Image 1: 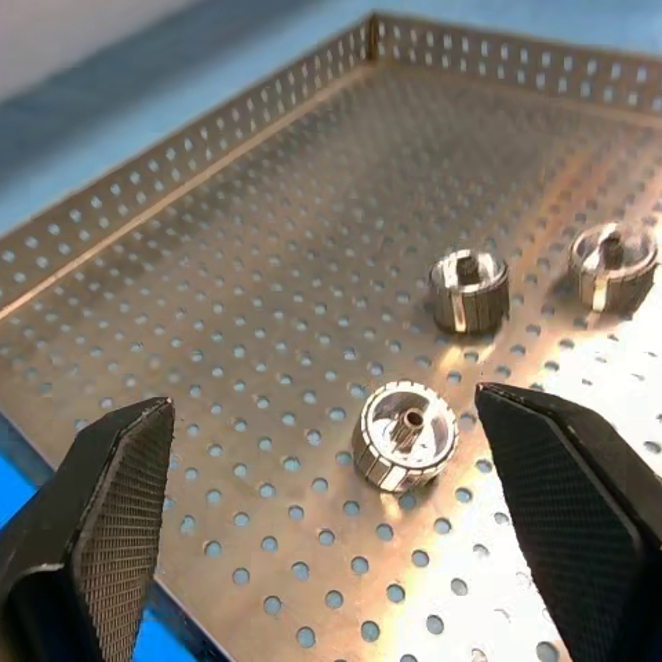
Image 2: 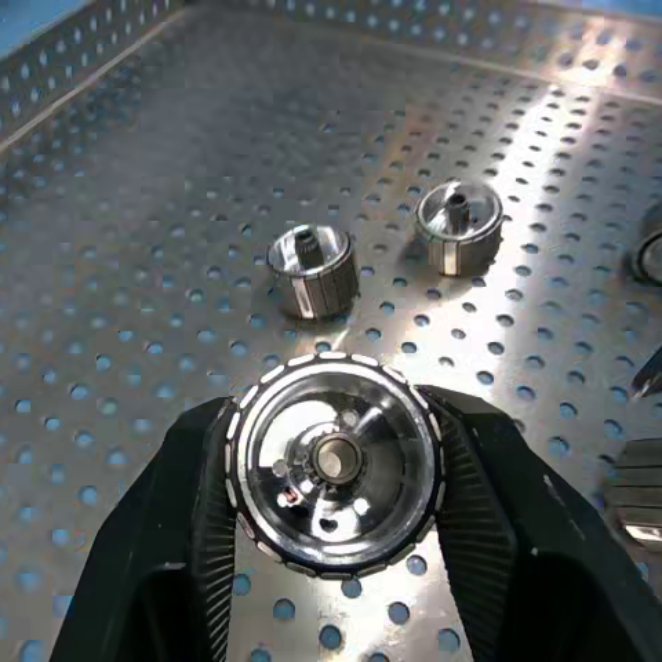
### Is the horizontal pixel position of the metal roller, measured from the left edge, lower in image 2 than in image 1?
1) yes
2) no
1

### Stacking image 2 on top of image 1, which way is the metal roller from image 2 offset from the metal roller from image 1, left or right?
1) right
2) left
2

